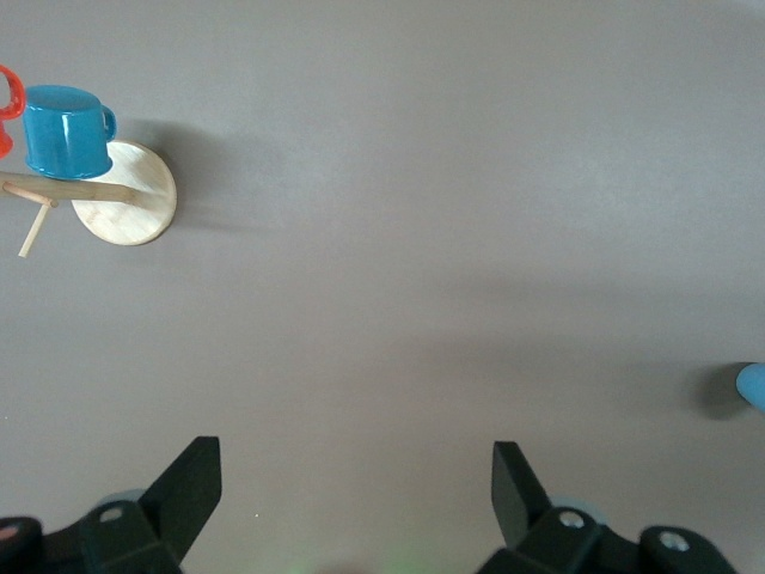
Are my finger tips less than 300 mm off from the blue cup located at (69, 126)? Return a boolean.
false

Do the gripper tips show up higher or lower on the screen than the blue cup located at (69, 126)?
lower

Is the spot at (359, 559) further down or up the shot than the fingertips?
down

